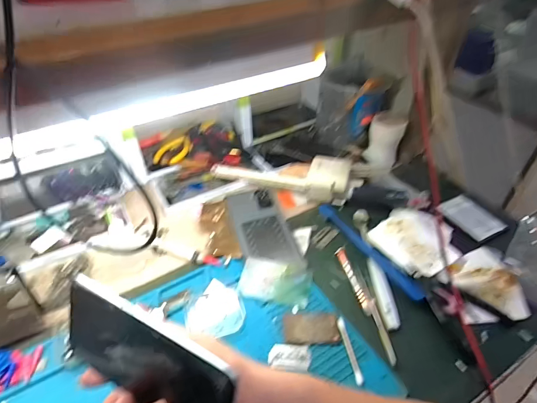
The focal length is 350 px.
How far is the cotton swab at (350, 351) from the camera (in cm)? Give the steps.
Edge pixels: (339, 317), (361, 386)
Physical size parallel to the image plane ≈ 7.7 cm
Apparent size = √((361 - 339)² + (386 - 317)²) = 72 px
Distance from the camera = focal length · physical size / apparent size = 350 · 7.7 / 72 = 37.4 cm
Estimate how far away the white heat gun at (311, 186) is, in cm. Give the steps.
Edge pixels: (211, 174), (349, 174)
Physical size parallel to the image plane ≈ 22.2 cm
Apparent size = 349 - 211 = 138 px
Distance from the camera = focal length · physical size / apparent size = 350 · 22.2 / 138 = 56.3 cm
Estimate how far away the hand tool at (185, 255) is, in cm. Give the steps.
Edge pixels: (151, 249), (220, 262)
Physical size parallel to the image plane ≈ 9.4 cm
Apparent size = √((220 - 151)² + (262 - 249)²) = 70 px
Distance from the camera = focal length · physical size / apparent size = 350 · 9.4 / 70 = 47.0 cm
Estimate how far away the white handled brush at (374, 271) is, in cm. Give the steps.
Edge pixels: (359, 209), (394, 330)
Physical size parallel to the image plane ≈ 16.2 cm
Apparent size = √((394 - 359)² + (330 - 209)²) = 126 px
Distance from the camera = focal length · physical size / apparent size = 350 · 16.2 / 126 = 45.0 cm
